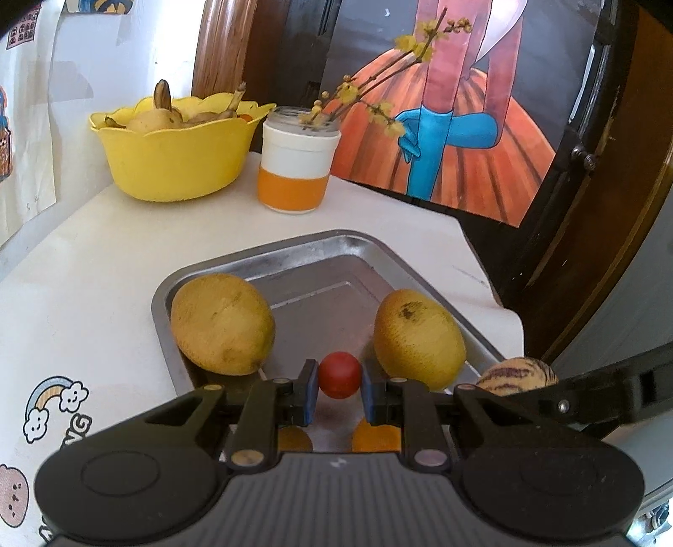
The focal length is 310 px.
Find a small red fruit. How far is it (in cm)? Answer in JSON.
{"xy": [340, 375], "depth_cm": 14.0}
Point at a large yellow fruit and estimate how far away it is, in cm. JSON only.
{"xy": [419, 342], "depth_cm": 16.4}
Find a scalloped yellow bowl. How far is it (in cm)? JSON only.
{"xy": [188, 162], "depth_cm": 25.4}
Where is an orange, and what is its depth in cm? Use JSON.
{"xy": [368, 437], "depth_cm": 13.7}
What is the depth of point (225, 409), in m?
0.088
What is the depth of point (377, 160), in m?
0.647
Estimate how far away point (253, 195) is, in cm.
34.6
